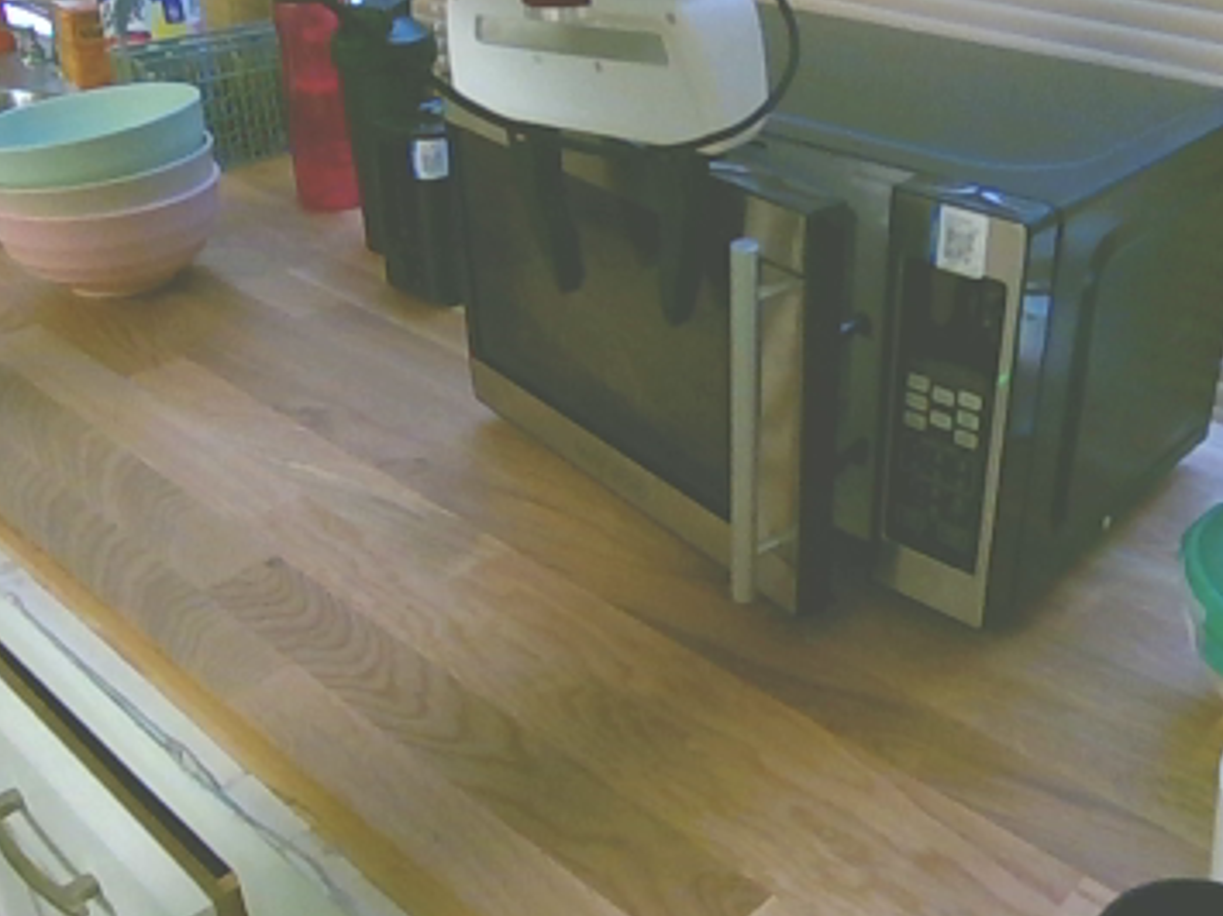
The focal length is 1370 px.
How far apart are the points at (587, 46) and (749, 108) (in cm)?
9.1
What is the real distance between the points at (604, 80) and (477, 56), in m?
0.098
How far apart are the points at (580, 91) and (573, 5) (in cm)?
4.5
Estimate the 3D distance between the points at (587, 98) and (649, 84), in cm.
4.7
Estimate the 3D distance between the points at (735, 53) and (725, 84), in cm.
1.5
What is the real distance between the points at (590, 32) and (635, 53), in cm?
3.3
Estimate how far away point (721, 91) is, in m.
0.612
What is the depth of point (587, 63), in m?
0.660
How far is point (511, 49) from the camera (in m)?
0.695
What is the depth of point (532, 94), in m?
0.698
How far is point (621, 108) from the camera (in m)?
0.656
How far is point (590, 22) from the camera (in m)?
0.650
